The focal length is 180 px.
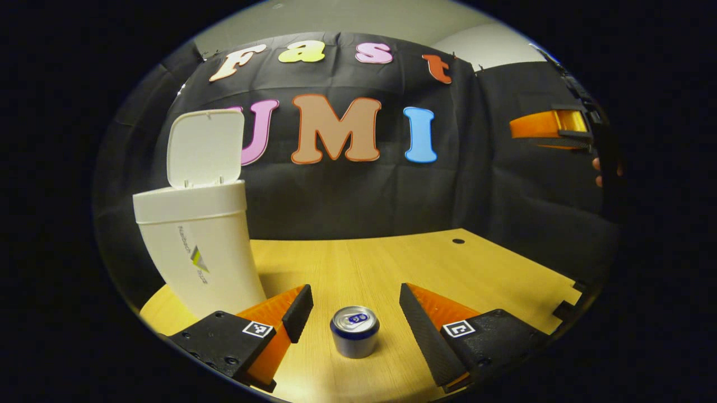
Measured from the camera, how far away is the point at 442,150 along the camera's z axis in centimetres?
65.6

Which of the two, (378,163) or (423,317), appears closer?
(423,317)

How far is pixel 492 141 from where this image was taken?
0.581 metres

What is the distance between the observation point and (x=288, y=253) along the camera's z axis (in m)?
0.559

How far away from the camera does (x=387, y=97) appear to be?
58.9 centimetres

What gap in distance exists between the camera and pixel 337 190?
2.127 feet

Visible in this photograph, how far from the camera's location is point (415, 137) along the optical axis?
0.634 metres

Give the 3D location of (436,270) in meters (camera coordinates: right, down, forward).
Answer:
(0.229, 0.226, 0.455)

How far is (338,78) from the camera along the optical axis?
1.809ft

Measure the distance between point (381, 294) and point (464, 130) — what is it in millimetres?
794

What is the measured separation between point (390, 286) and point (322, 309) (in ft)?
0.587

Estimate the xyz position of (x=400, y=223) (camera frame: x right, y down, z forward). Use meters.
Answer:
(0.172, 0.093, 0.713)

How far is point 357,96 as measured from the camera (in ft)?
1.883

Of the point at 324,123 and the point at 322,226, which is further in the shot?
the point at 322,226

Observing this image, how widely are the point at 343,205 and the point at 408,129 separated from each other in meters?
0.425

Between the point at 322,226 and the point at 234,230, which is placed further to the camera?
the point at 322,226

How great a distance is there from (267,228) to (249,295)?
1.581 ft
